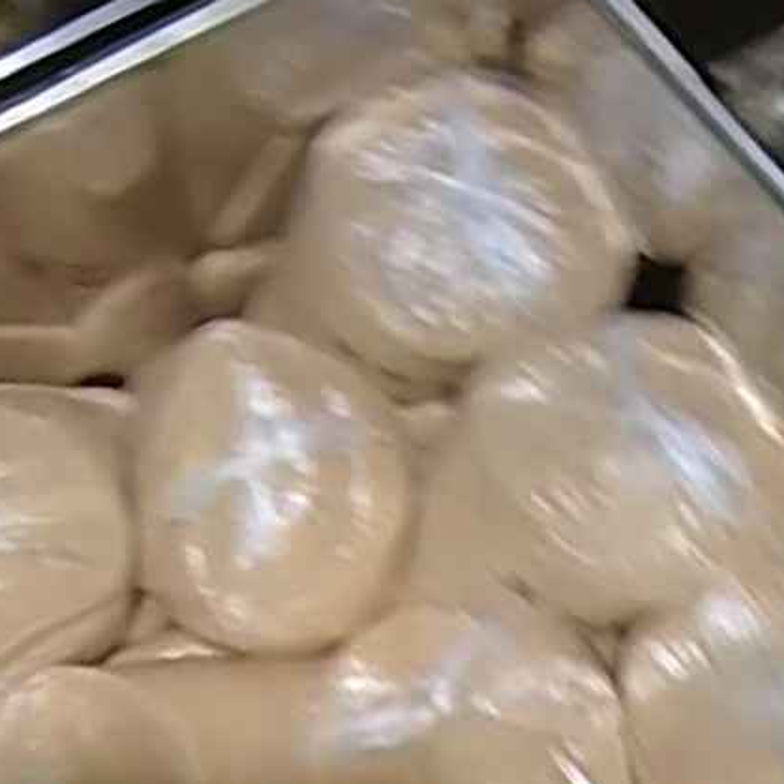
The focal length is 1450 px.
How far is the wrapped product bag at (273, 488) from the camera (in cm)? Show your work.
Endpoints: (277, 329), (279, 658)
Real size ≈ 24.4 cm
Apparent size = sqrt((279 - 277)^2 + (658 - 329)^2) = 329 px
Distance = focal length * real size / apparent size = 1450 * 24.4 / 329 = 107.5 cm
